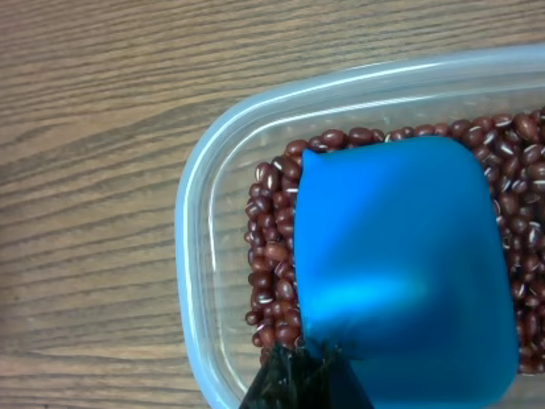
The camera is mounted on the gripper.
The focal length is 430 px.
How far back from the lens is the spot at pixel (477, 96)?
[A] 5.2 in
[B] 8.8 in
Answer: A
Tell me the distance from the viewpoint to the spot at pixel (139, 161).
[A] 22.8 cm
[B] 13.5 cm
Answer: A
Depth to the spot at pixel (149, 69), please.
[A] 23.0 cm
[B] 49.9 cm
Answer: A
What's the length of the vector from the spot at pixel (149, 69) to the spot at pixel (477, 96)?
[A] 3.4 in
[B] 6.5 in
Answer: B
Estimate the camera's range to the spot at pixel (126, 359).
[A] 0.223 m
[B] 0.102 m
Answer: A
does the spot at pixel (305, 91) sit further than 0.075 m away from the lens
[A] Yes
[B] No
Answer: A
